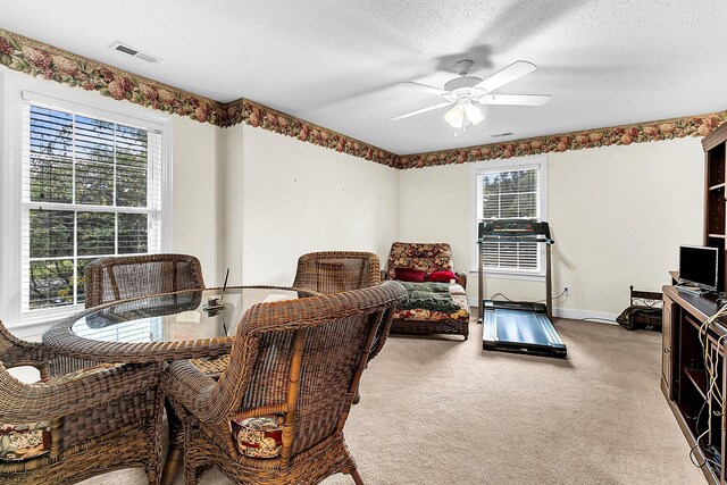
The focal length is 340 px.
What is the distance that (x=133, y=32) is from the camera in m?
2.31

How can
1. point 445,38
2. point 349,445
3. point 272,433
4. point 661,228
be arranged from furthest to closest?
point 661,228 > point 445,38 > point 349,445 > point 272,433

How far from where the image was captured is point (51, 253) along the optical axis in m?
2.55

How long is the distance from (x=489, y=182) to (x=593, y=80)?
2454mm

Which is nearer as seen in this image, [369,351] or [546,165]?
[369,351]

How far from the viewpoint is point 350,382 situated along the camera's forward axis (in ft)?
4.28

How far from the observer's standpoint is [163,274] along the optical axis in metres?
2.56

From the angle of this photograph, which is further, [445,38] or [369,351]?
[445,38]

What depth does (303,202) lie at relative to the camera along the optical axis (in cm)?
425

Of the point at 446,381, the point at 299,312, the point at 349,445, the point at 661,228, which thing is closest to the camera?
the point at 299,312

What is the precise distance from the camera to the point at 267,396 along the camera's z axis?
41.7 inches

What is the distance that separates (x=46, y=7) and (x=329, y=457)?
9.62 feet

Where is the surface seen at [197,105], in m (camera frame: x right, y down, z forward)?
(-1.64, -1.35, 3.39)

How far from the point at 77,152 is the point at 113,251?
811mm

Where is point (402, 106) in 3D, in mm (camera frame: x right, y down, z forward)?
(414, -1439, 3637)

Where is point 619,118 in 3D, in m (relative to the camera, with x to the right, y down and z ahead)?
(3.01, -1.45, 4.04)

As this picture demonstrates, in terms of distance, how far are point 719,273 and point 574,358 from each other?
4.60 feet

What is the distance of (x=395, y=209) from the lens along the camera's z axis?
612 centimetres

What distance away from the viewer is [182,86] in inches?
126

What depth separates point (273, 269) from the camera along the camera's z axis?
384 centimetres

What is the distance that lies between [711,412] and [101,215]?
4.16 meters

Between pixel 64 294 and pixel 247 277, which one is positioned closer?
pixel 64 294

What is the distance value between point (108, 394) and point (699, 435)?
2873 millimetres
